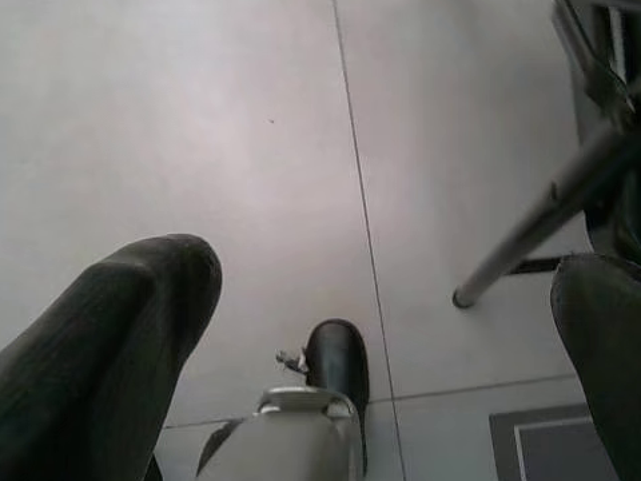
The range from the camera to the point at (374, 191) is 64.0 centimeters.
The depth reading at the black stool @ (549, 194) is 30.4 centimeters.
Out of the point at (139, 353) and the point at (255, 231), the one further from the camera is the point at (255, 231).
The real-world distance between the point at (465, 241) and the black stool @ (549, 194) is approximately 33.0 centimeters.
